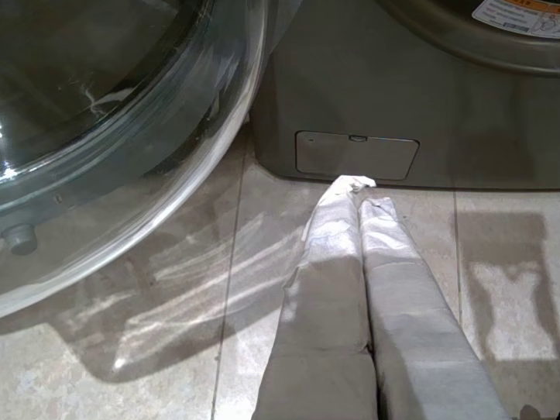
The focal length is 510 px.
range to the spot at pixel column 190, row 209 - 77.2 centimetres.
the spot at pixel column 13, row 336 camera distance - 69.8 centimetres.
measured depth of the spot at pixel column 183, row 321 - 69.6 centimetres.
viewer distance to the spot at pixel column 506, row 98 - 55.4 centimetres.
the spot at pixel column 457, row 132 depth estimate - 61.9 centimetres.
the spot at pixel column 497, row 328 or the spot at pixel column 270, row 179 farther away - The spot at pixel column 270, row 179.
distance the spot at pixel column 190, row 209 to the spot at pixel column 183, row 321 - 17.3 centimetres.
